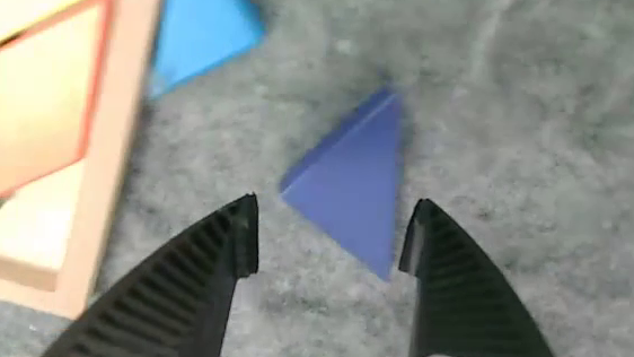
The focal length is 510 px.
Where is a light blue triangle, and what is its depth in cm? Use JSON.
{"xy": [199, 5], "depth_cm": 12.2}
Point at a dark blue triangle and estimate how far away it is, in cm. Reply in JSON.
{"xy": [353, 177], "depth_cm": 13.5}
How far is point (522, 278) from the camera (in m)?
0.164
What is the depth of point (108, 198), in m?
0.147
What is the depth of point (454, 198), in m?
0.153
